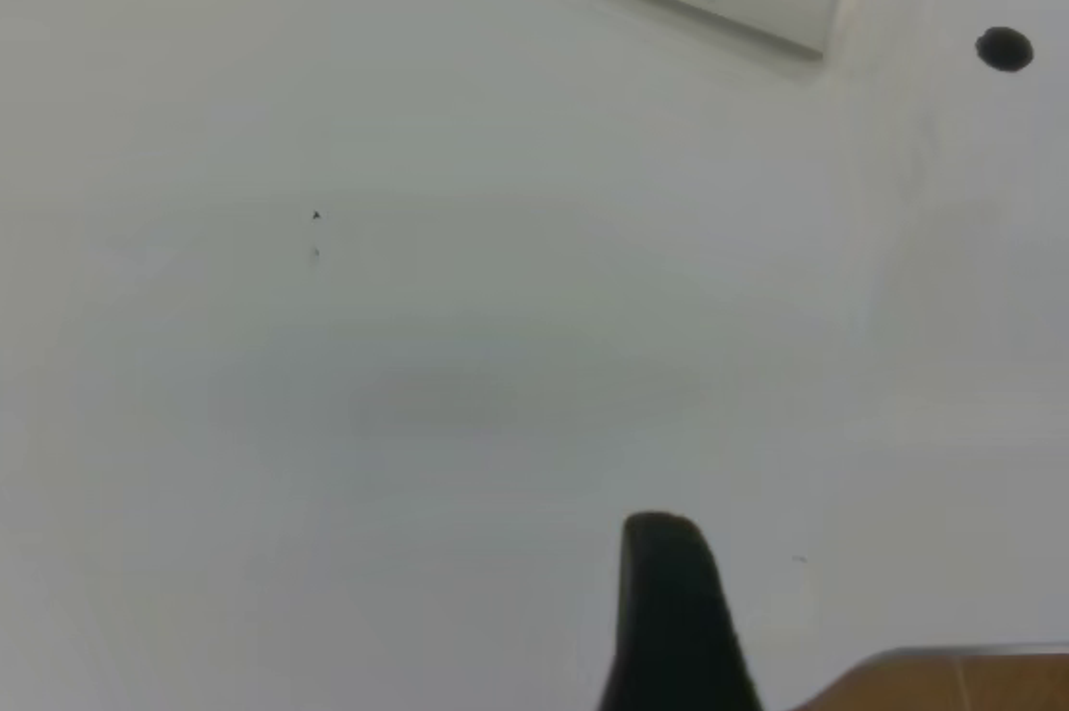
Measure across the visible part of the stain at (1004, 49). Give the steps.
Real size: about 2.5 cm
Edges: (987, 31), (1022, 67)
Apparent size = sqrt((1022 - 987)^2 + (67 - 31)^2) = 50 px
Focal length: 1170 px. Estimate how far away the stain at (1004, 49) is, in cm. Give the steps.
Distance = focal length * real size / apparent size = 1170 * 2.5 / 50 = 58.5 cm
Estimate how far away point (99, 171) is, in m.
0.574
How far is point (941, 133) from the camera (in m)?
0.571
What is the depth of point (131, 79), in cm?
59.8
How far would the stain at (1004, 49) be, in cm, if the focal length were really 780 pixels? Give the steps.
Distance = focal length * real size / apparent size = 780 * 2.5 / 50 = 39.0 cm
